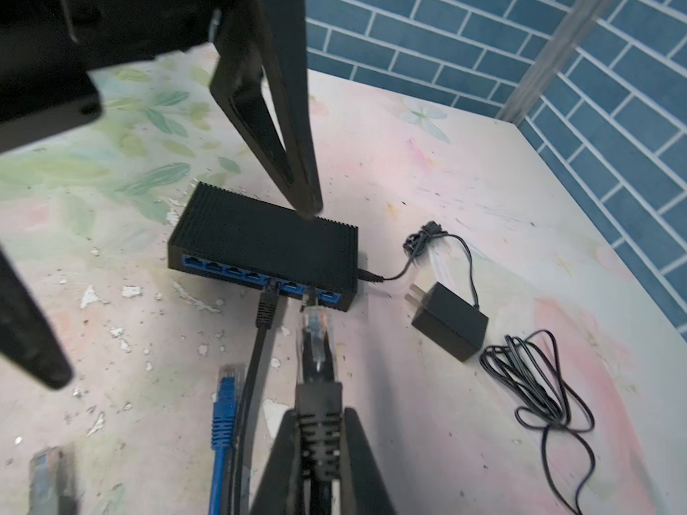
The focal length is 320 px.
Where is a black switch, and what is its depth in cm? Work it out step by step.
Position in the image: (263, 243)
Opposite edges: (259, 289), (283, 207)
Span in the image = √((283 - 259)² + (289 - 207)²) = 85 px
Physical span ≈ 6.7 cm
Distance = focal length · physical span / span in the image = 320 · 6.7 / 85 = 25.2 cm
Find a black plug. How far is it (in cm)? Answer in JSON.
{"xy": [266, 308], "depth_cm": 22.5}
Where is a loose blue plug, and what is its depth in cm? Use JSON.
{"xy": [225, 403], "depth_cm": 18.9}
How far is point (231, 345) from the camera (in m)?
0.22
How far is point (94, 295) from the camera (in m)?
0.22
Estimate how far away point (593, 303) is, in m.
0.36
